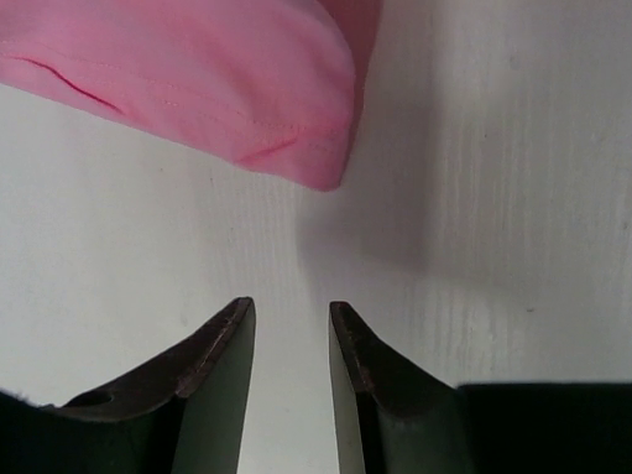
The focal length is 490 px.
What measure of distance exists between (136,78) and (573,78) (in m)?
0.14

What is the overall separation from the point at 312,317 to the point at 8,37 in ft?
0.53

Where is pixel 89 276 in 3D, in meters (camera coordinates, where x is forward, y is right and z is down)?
(0.228, -0.108, 0.019)

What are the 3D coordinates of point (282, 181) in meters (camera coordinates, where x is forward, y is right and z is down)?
(0.170, -0.012, -0.019)

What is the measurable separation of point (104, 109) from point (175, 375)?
0.440ft

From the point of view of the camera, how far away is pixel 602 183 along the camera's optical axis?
133 mm

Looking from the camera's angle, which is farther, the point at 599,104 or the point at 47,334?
the point at 47,334

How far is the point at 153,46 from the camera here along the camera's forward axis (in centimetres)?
16.3

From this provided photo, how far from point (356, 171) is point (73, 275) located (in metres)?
0.16

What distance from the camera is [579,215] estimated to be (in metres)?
0.14

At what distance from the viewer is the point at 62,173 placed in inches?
8.38

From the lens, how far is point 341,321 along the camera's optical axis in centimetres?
12.2

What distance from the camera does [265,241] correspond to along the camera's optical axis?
0.597 ft

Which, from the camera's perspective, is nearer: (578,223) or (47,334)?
(578,223)

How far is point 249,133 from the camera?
16.2cm

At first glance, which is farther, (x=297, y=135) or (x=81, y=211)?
(x=81, y=211)

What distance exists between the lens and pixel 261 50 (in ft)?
0.48

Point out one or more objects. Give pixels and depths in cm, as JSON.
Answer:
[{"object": "pink shirt", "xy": [214, 61], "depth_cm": 15.4}]
